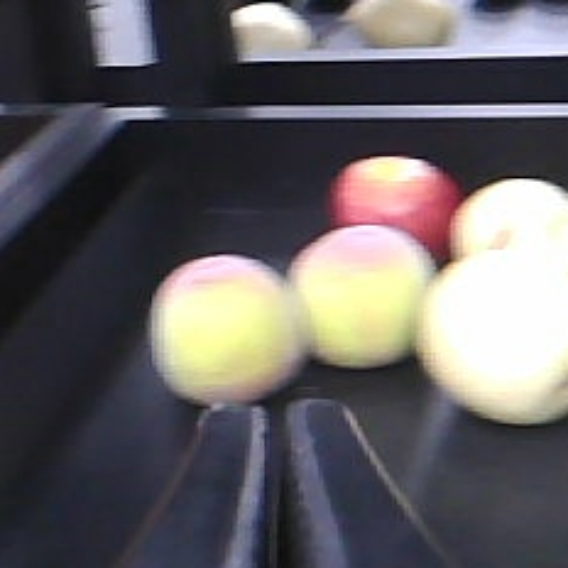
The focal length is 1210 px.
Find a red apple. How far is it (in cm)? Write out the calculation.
Location: (410, 194)
Edges: (337, 178), (451, 216)
Size in the image = √((451 − 337)² + (216 − 178)²) = 120 px
Actual size ≈ 7.1 cm
Depth = focal length × actual size ÷ size in the image = 1210 × 7.1 ÷ 120 = 71.6 cm
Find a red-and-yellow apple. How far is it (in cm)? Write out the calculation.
Location: (361, 277)
Edges: (362, 226), (362, 368)
Size in the image = 368 − 226 = 142 px
Actual size ≈ 7.6 cm
Depth = focal length × actual size ÷ size in the image = 1210 × 7.6 ÷ 142 = 64.8 cm
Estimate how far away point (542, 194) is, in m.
0.666
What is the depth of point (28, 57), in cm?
89.3
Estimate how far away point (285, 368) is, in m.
0.622
